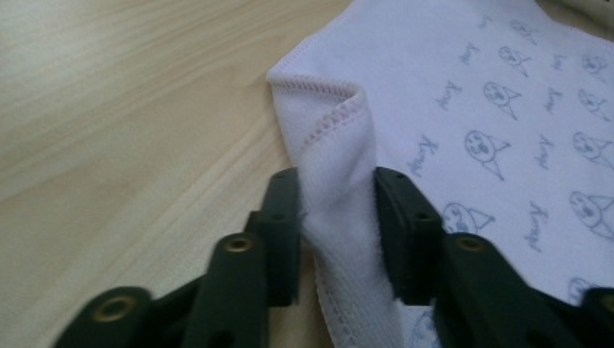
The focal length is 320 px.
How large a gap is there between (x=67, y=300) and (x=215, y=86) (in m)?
0.100

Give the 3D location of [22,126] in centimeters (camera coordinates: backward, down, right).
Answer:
(-11.4, -1.7, -10.4)

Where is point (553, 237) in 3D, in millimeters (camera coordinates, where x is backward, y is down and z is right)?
(-139, 28, 110)

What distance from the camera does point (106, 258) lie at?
0.328ft

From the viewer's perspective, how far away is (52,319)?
0.089 metres

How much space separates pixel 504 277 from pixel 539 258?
0.091m

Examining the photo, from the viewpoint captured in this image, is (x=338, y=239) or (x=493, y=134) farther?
(x=493, y=134)

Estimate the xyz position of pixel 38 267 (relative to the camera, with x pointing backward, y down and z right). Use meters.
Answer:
(-0.094, 0.028, -0.081)

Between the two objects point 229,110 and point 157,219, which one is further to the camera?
point 229,110

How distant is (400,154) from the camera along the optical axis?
142mm

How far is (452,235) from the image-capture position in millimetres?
72

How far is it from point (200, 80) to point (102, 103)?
0.137 feet

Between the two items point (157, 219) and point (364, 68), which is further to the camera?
point (364, 68)

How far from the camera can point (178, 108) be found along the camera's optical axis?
13.6 centimetres

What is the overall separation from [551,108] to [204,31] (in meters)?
0.216

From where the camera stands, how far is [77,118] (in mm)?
121

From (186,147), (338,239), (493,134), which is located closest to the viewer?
(338,239)

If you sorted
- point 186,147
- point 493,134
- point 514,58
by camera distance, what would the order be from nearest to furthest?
1. point 186,147
2. point 493,134
3. point 514,58

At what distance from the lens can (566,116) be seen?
0.200 m

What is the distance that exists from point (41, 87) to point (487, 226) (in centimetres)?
18.9

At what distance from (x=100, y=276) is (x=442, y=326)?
98 millimetres

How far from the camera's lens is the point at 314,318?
0.318ft

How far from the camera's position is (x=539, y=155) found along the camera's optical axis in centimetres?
17.3
